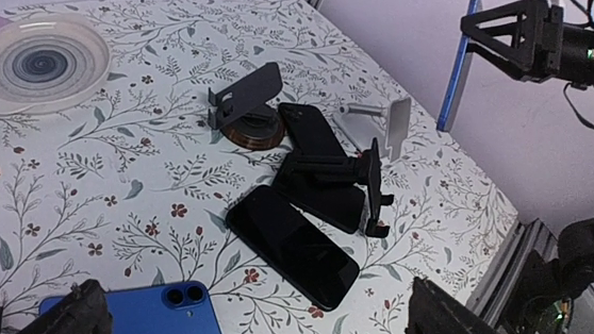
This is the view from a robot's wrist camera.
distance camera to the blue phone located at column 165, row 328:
0.26 meters
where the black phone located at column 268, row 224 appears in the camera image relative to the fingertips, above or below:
Above
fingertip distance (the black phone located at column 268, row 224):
0.27 meters
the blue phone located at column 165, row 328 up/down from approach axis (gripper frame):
Down 0.17 meters
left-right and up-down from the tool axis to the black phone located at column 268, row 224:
Right 0.01 meters / down 0.16 meters
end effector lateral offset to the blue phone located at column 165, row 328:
Left 0.08 meters
